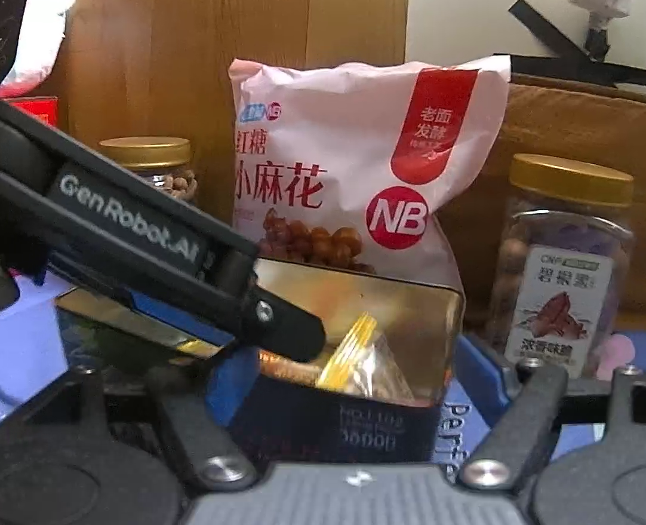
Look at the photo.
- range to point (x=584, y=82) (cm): 29.6
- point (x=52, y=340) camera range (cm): 31.1
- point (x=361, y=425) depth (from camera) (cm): 15.8
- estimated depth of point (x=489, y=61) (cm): 28.5
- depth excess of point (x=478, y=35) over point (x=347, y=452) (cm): 15.5
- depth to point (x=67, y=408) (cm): 7.3
